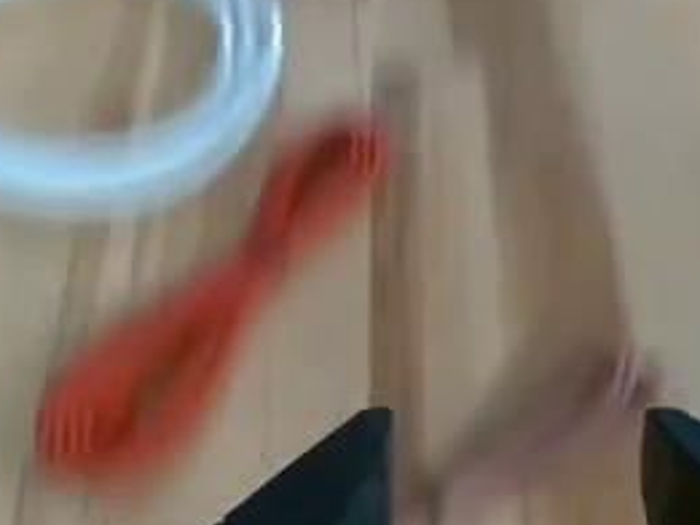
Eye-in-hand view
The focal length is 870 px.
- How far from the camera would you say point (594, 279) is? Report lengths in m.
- roughly 0.293 m
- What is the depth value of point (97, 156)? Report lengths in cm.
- roughly 30.1 cm
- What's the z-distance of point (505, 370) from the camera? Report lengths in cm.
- roughly 27.4 cm
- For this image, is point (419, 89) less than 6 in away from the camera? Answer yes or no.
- no
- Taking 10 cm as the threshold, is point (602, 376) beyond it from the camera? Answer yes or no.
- yes
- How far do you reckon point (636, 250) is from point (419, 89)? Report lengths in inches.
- roughly 4.2 in
